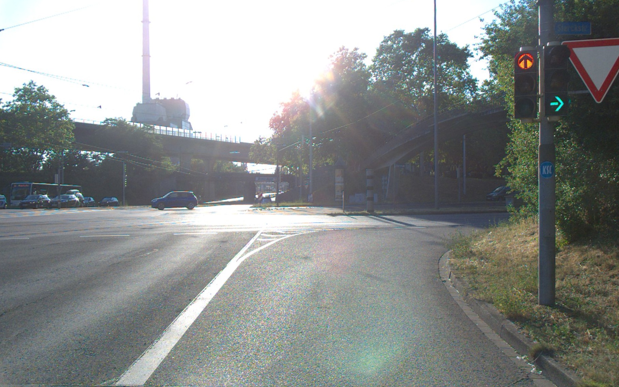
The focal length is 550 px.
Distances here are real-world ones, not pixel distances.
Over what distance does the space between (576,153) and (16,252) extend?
1264 centimetres

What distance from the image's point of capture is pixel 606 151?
9.12 meters

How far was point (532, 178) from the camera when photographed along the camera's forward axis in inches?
492

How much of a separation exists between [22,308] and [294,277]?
425cm

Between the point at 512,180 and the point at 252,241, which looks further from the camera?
the point at 252,241

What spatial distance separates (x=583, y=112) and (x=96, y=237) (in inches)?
557

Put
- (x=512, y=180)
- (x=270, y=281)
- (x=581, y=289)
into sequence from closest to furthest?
1. (x=581, y=289)
2. (x=270, y=281)
3. (x=512, y=180)

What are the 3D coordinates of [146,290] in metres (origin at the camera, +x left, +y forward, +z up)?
(2.48, 8.44, -1.40)

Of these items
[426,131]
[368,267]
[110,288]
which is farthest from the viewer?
[426,131]

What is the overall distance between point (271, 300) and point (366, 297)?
1.38m

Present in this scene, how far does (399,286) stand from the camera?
8.87m

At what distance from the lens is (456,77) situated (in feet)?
247

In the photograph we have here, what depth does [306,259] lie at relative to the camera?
39.7ft

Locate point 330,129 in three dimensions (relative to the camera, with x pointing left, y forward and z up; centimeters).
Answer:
(-285, 7599, 838)

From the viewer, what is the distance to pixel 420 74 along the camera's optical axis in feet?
242

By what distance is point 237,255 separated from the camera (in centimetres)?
1275

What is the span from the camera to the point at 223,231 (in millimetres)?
20115

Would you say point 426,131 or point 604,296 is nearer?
point 604,296

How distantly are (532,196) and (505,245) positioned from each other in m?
1.26

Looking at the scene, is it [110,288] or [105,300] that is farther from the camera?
[110,288]

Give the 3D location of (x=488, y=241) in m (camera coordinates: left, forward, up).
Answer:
(-4.56, 14.02, -1.16)

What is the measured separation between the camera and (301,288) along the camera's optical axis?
862cm

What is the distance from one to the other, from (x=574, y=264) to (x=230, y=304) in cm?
553
